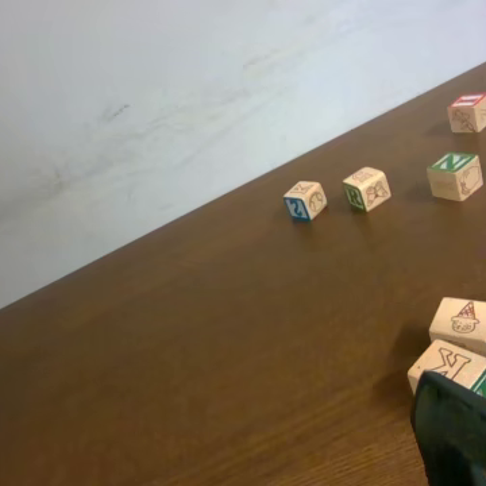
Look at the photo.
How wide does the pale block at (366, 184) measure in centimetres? 4.0
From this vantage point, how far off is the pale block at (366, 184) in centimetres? 42.4
